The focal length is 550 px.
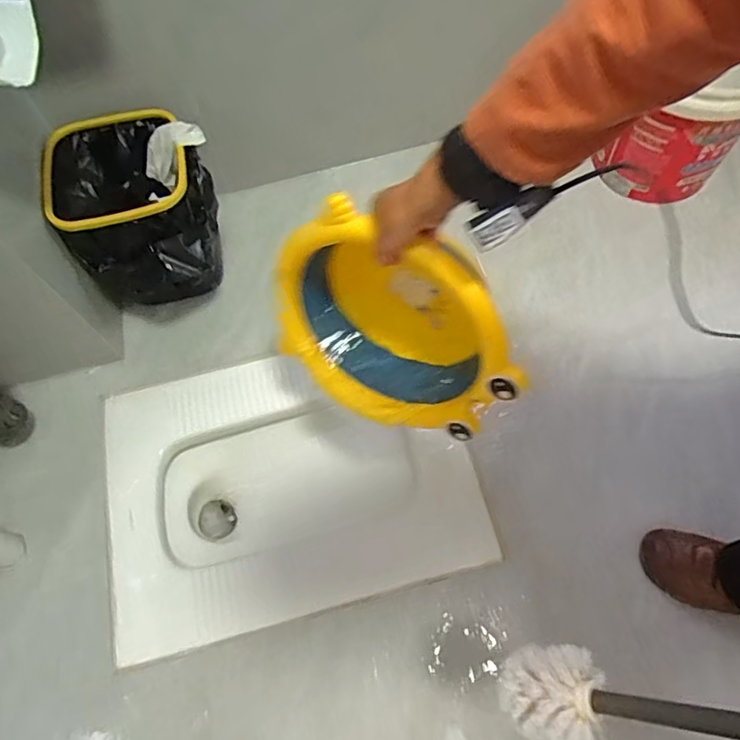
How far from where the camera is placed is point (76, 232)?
847mm

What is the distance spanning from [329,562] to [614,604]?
0.427 metres

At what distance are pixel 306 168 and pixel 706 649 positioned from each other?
3.854ft

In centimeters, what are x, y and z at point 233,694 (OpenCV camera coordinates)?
(-19.8, 47.2, 79.3)

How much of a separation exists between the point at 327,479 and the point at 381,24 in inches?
35.00

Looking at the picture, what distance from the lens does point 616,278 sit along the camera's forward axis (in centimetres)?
100.8

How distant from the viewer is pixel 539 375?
957mm

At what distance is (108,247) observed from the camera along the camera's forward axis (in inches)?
34.33

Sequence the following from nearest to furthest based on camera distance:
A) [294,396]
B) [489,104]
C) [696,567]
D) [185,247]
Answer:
[489,104]
[696,567]
[185,247]
[294,396]

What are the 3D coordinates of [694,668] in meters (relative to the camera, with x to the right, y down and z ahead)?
(0.431, 0.397, 0.727)

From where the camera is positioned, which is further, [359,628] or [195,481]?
[195,481]

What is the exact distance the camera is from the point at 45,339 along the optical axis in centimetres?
90.8

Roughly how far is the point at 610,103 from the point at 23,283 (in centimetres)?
82.1

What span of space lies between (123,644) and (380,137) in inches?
45.39

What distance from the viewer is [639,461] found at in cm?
87.5

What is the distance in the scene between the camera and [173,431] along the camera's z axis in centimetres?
97.8

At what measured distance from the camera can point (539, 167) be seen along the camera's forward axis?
14.82 inches

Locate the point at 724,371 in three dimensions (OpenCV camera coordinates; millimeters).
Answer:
(585, 3, 901)

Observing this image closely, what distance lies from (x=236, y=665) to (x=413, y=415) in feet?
1.520

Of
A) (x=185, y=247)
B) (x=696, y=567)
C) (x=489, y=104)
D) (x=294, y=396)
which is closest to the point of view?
(x=489, y=104)

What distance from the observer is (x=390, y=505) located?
0.920 m

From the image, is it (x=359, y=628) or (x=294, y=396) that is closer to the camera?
(x=359, y=628)

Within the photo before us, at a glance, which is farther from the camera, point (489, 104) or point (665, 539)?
point (665, 539)
